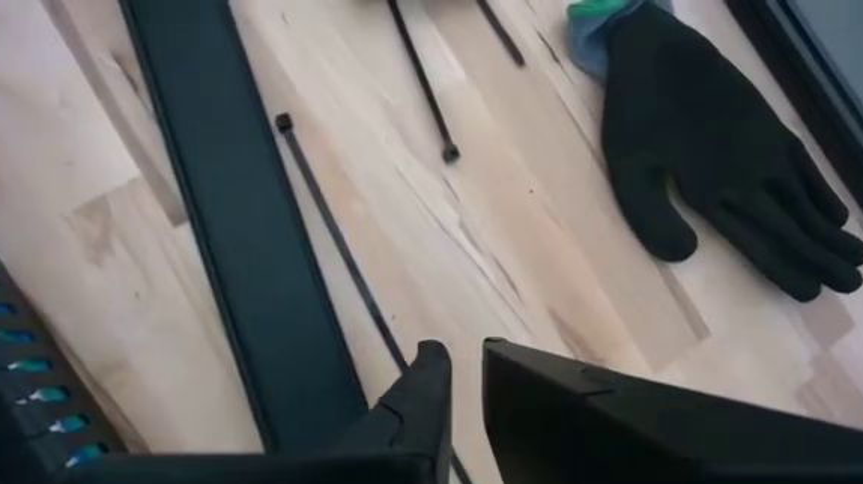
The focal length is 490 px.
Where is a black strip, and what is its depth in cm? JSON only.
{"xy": [304, 391], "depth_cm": 23.7}
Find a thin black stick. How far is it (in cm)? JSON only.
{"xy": [284, 121], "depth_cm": 25.4}
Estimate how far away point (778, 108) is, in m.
0.307
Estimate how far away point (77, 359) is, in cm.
22.2
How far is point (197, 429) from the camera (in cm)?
22.6
